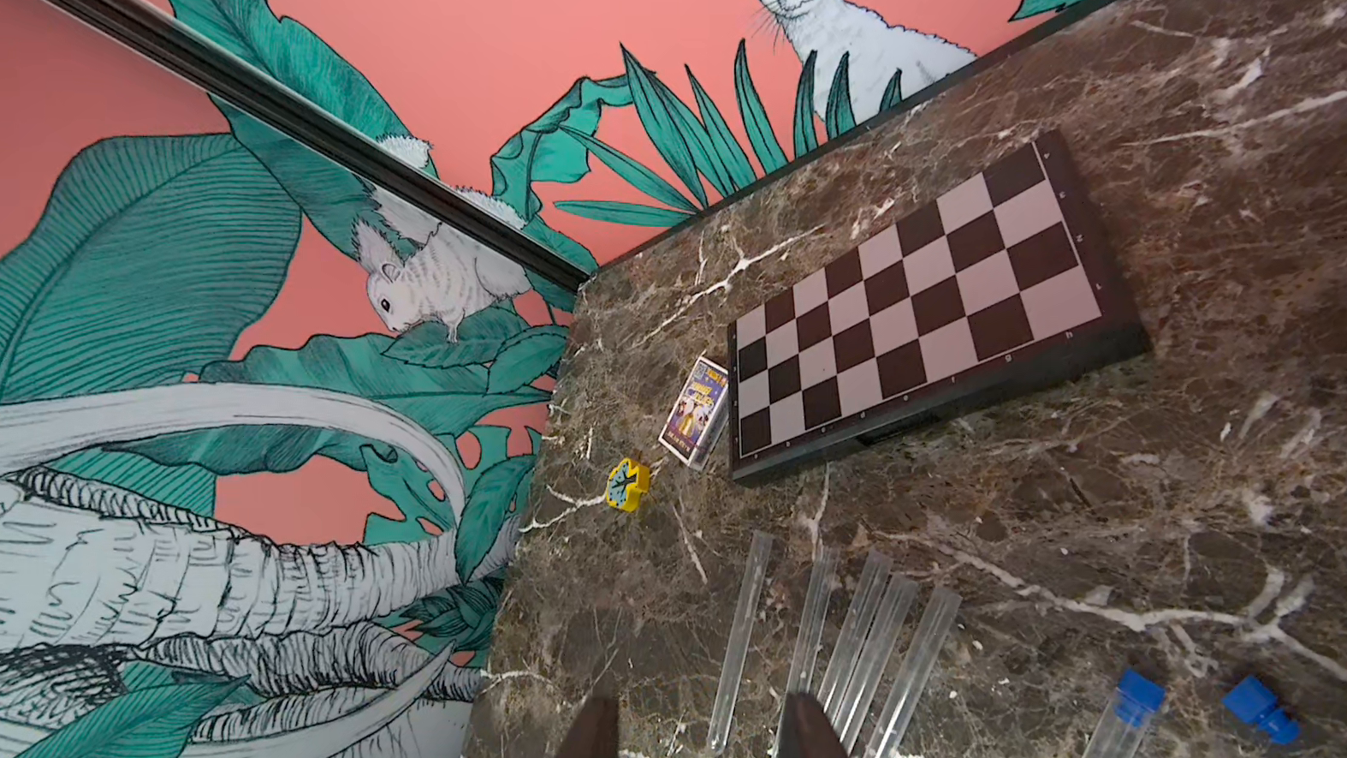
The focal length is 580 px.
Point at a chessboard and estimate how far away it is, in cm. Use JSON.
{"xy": [975, 305], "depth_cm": 35.8}
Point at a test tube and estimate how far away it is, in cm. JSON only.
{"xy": [1124, 725], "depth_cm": 26.3}
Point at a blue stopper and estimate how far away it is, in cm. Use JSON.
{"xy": [1249, 701], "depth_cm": 23.1}
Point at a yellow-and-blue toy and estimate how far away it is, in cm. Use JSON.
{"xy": [627, 480], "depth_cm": 59.1}
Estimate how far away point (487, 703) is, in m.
0.669
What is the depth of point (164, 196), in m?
0.603
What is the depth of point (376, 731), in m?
0.660
